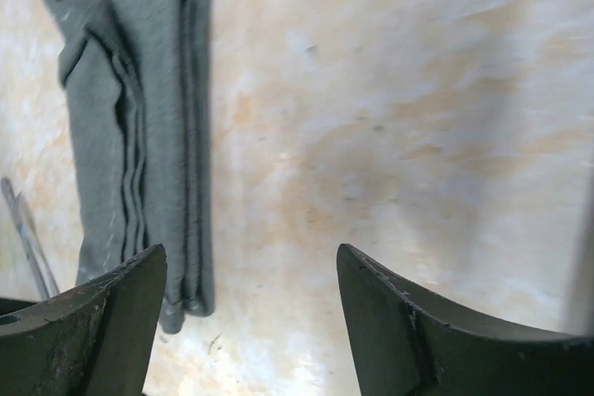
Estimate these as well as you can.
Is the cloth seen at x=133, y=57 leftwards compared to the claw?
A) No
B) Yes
B
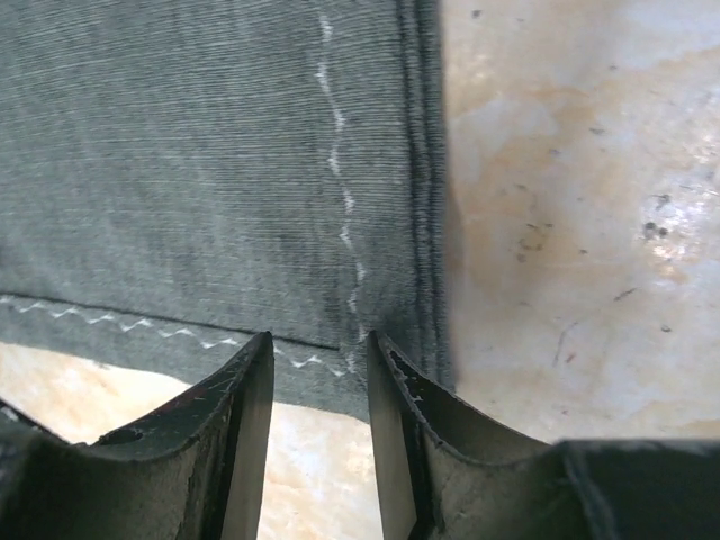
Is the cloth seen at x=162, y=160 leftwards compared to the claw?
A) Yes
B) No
A
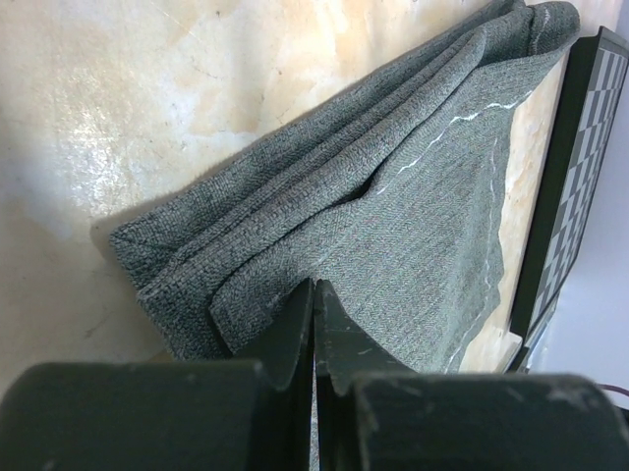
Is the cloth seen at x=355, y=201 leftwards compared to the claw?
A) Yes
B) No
B
